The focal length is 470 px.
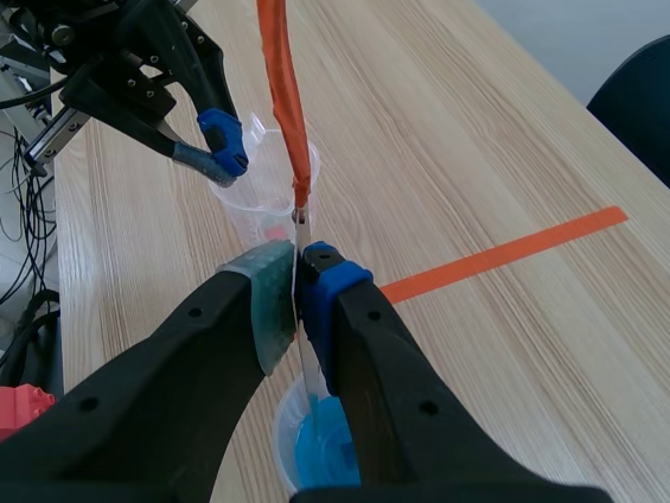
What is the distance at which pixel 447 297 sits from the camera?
0.411 meters

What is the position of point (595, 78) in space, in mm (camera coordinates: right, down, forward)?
(521, -345, 906)

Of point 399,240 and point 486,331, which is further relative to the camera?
point 399,240

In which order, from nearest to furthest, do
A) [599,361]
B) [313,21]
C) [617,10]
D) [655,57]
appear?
1. [599,361]
2. [655,57]
3. [313,21]
4. [617,10]

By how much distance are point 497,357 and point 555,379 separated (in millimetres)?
47

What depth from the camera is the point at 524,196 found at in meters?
0.467

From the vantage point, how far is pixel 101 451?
5.9 centimetres

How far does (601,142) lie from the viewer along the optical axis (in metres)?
0.500

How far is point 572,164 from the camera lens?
486 millimetres

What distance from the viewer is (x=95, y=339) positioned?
40.8 centimetres

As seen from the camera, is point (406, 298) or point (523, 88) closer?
point (406, 298)

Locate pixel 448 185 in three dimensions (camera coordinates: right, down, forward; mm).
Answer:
(118, -68, 481)

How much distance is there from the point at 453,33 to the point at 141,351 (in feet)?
2.162

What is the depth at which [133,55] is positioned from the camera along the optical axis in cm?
23.7

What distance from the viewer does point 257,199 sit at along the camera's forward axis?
431 millimetres

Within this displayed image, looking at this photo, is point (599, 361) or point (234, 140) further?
point (599, 361)

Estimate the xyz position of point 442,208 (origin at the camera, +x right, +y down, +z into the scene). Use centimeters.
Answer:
(10.8, -4.3, 46.4)

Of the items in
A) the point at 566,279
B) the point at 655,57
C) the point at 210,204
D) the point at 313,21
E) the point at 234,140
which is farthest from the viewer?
the point at 313,21

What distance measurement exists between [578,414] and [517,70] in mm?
420

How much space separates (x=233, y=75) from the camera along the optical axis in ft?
1.964

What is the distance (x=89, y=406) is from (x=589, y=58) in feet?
3.499

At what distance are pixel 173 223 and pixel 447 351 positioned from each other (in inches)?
11.59

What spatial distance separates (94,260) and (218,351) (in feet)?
1.390
